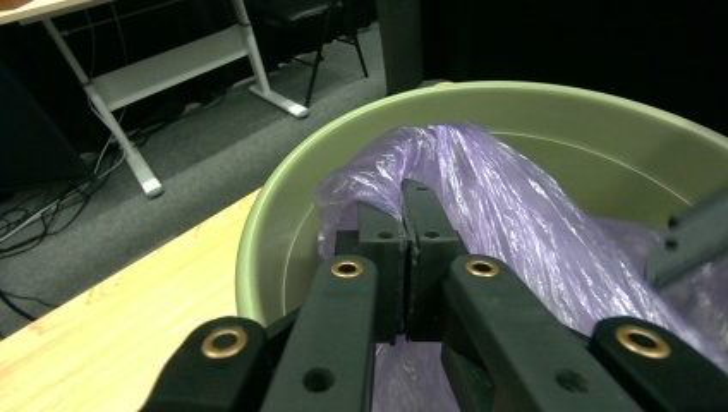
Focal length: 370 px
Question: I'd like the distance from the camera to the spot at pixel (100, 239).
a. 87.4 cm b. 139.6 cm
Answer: b

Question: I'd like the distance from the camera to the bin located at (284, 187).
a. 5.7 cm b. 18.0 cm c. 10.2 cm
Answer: b

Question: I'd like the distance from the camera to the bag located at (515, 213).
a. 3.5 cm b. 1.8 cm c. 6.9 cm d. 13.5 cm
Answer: d

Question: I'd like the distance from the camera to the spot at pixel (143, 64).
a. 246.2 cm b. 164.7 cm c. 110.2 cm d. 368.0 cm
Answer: b

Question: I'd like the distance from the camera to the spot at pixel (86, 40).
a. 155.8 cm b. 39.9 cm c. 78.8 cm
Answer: a

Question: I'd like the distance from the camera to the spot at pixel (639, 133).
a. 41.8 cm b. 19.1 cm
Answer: b

